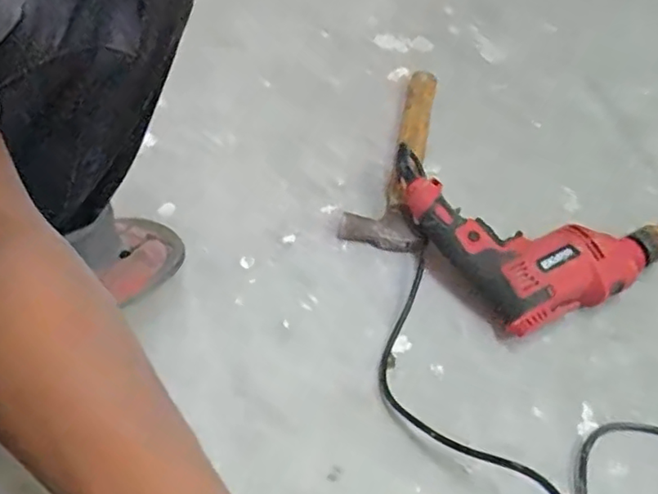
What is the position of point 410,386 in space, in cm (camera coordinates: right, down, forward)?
(8.1, 13.7, 57.7)

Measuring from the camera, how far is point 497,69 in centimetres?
80.3

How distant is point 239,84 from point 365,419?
0.471m

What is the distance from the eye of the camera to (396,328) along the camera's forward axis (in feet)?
1.924

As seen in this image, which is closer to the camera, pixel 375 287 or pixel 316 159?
pixel 375 287

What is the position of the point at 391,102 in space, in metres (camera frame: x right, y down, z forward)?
(0.083, -0.191, 0.779)

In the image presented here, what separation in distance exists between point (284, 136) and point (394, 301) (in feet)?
0.902

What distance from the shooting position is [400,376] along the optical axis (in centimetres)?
58.2

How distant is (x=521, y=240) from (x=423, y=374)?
17.2cm

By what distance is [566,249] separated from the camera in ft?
1.917

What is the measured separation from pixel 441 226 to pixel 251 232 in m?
0.212

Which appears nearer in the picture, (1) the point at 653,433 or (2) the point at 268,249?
(1) the point at 653,433

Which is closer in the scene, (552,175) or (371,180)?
(371,180)

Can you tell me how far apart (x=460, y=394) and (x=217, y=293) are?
0.268 m

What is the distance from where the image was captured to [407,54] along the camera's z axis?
32.81 inches

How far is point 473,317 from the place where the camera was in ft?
1.968

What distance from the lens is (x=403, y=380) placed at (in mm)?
580

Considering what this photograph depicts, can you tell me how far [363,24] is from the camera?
82.8 centimetres

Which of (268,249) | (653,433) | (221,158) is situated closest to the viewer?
(653,433)

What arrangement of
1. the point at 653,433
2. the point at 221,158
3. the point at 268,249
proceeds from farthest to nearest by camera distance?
1. the point at 221,158
2. the point at 268,249
3. the point at 653,433

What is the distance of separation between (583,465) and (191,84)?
25.31 inches

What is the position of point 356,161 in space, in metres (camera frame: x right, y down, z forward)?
(0.035, -0.106, 0.734)

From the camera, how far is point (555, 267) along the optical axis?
1.894 feet
